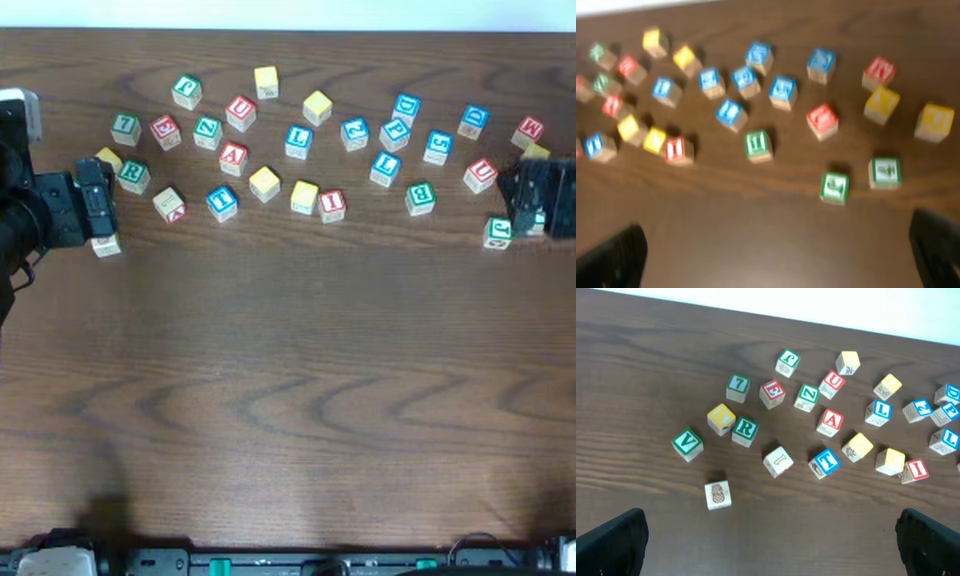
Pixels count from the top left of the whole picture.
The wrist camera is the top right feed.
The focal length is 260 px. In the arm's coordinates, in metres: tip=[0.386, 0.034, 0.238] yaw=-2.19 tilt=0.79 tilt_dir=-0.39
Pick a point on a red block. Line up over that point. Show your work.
Red block: pixel (880, 72)
Where the gripper would land: (813, 234)
Error right in the image ≈ 0.096 m
Error up in the image ≈ 0.196 m
Image right, in the arm's axes = (cos(yaw), sin(yaw)) = (cos(-2.19), sin(-2.19)) = (-0.580, -0.814)
Image up, in the arm's axes = (-sin(yaw), cos(yaw)) = (0.814, -0.580)
Move = error right × image right + error up × image up = 0.096 × (-0.580, -0.814) + 0.196 × (0.814, -0.580) = (0.104, -0.192) m
Goal = tip + move = (0.386, 0.034) + (0.104, -0.192) = (0.490, -0.158) m
Length of the move = √(0.104² + (-0.192)²) = 0.218 m
Lined up before moving (within 0.02 m)? 0.218 ≥ 0.02, so no
